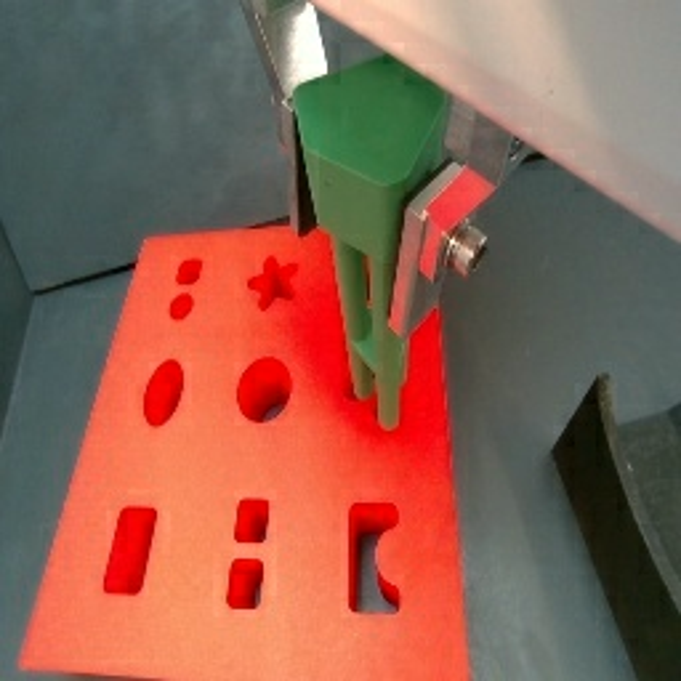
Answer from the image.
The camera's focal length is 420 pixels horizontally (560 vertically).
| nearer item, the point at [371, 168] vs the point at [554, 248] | the point at [371, 168] |
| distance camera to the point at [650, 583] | 20 centimetres |
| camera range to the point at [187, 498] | 24 centimetres |
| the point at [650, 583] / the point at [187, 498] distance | 24 centimetres |
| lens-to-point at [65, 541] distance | 24 centimetres |
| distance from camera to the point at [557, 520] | 26 centimetres |
